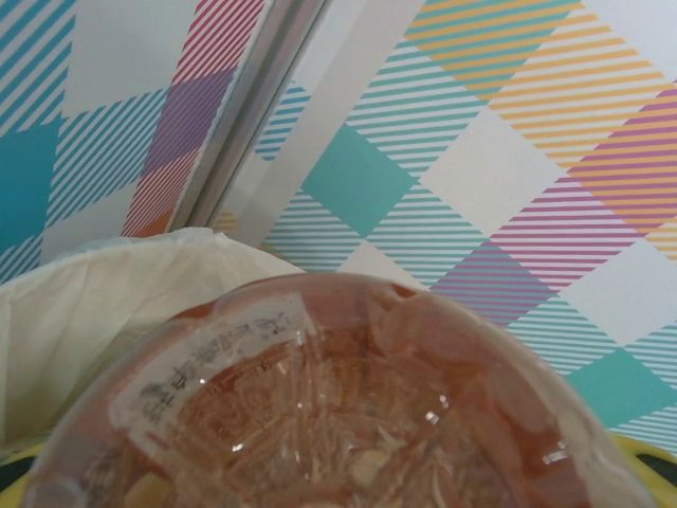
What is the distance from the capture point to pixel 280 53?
0.347m

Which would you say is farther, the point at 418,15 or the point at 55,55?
the point at 418,15

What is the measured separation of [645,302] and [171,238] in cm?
40.5

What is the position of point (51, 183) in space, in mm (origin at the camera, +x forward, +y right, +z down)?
(235, -160, -41)

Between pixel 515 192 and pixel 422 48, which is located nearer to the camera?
pixel 422 48

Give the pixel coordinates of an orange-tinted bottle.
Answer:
(349, 414)

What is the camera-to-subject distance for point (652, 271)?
359 millimetres

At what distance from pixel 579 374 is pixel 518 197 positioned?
21.6 cm

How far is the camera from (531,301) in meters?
0.412

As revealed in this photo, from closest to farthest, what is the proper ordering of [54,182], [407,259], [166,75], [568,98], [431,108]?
[54,182] → [166,75] → [568,98] → [431,108] → [407,259]

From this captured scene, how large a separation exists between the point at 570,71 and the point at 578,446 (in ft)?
1.060

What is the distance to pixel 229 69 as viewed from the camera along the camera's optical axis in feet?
1.101

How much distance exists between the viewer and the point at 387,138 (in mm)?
377

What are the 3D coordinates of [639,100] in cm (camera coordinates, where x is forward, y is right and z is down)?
(30.0, 22.4, -11.3)

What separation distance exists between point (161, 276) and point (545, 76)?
308 mm

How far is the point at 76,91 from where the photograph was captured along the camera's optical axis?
0.202 metres

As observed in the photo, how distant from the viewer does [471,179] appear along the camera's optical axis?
371 mm

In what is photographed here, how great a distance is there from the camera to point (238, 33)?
306 mm
